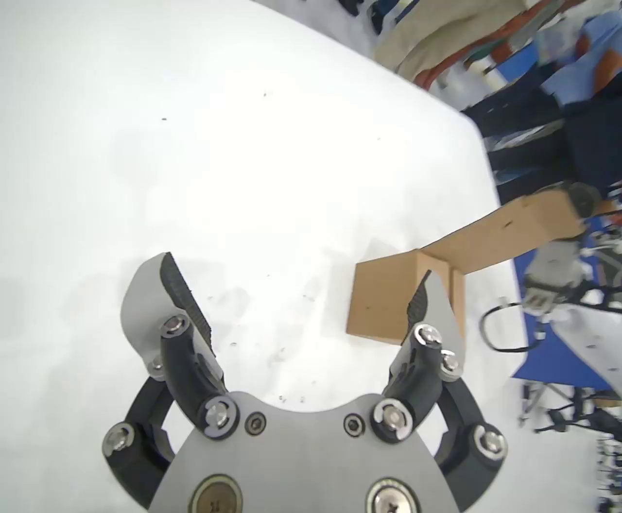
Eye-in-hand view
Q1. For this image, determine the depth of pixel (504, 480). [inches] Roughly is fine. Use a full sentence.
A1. Pixel (504, 480) appears at a camera distance of 74 in.

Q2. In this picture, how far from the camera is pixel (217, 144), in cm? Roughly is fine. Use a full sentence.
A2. Pixel (217, 144) has a depth from the camera of 21 cm.

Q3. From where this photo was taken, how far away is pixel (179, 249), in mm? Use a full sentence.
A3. The camera sees pixel (179, 249) at a depth of 178 mm.

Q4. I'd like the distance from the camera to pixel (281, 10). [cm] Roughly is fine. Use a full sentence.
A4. Pixel (281, 10) is at a depth of 125 cm.

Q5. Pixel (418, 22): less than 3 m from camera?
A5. yes

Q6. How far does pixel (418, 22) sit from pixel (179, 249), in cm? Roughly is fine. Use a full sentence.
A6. The distance from pixel (179, 249) to pixel (418, 22) is 174 cm.

